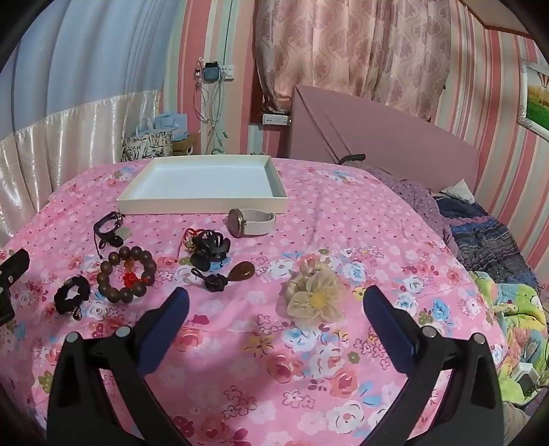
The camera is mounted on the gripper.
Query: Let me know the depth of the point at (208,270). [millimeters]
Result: The point at (208,270) sits about 264 mm away.
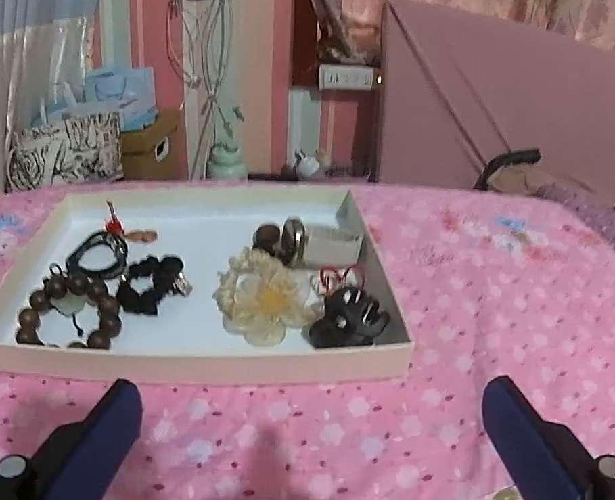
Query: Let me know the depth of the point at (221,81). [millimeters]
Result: The point at (221,81) sits about 1058 mm away.
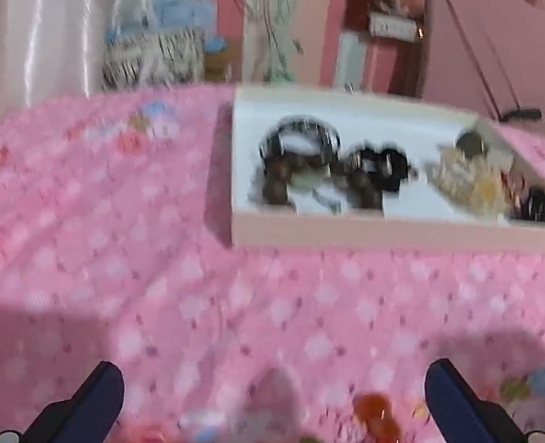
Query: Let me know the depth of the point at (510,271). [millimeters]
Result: The point at (510,271) sits about 256 mm away.
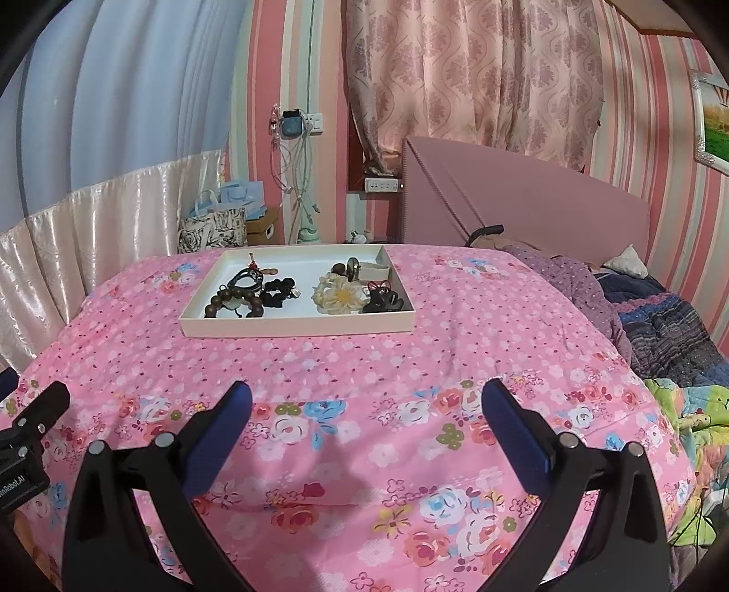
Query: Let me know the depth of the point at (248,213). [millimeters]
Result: The point at (248,213) sits about 988 mm away.
